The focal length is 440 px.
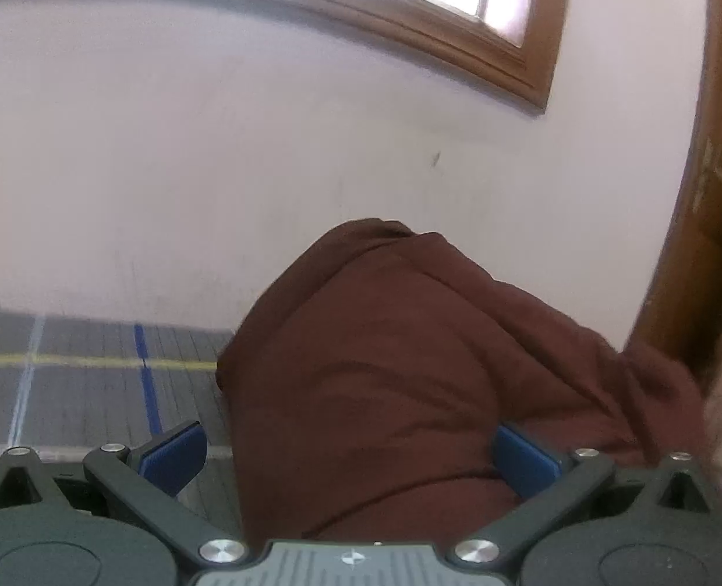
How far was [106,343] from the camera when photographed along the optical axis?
0.359 m

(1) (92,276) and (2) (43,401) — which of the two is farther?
(1) (92,276)

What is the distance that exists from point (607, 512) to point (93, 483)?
11.5 centimetres

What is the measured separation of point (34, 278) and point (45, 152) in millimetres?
129

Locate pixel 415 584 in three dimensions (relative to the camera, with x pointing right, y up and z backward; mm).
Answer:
(8, -40, -50)

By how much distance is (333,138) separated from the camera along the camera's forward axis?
0.445 m

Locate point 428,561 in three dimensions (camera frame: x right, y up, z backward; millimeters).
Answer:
(10, -40, -55)

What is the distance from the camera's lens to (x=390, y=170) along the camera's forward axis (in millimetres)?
484

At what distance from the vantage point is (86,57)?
0.307 meters

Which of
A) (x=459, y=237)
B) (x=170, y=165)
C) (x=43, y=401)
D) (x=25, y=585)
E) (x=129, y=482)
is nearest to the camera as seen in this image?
(x=25, y=585)

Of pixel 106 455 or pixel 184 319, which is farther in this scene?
pixel 184 319

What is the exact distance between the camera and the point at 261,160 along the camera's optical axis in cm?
42.2

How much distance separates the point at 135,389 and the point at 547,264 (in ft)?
1.962

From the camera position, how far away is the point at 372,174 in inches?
18.80

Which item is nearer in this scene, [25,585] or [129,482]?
[25,585]

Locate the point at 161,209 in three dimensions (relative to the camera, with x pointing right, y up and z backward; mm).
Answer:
(-195, 84, -392)

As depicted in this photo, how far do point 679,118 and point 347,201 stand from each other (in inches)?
32.22

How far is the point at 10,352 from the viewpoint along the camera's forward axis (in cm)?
28.3

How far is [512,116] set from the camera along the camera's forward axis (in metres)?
0.528

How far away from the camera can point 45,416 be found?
241 mm

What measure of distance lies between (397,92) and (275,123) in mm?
144

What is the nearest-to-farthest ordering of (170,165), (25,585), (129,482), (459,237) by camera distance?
(25,585), (129,482), (170,165), (459,237)

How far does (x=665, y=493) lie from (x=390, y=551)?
60mm
